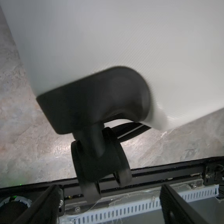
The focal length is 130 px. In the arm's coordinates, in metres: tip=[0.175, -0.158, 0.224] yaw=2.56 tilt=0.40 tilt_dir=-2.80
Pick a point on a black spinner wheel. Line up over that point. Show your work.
Black spinner wheel: at (99, 166)
Where the gripper would land: (107, 178)
Offset right in the picture ≈ -0.007 m
Offset up in the picture ≈ 0.009 m
Picture right, in the arm's axes = (cos(yaw), sin(yaw)) = (cos(2.56), sin(2.56)) = (-0.836, 0.549)
Picture up, in the arm's axes = (-sin(yaw), cos(yaw)) = (-0.549, -0.836)
Move = offset right · picture right + offset up · picture up = -0.007 · (-0.836, 0.549) + 0.009 · (-0.549, -0.836) = (0.001, -0.011) m
Target = tip + move = (0.175, -0.158) + (0.001, -0.011) = (0.176, -0.169) m
Length of the move = √(0.001² + (-0.011)²) = 0.011 m
Lined up before moving (within 0.02 m)? 0.011 < 0.02, so yes
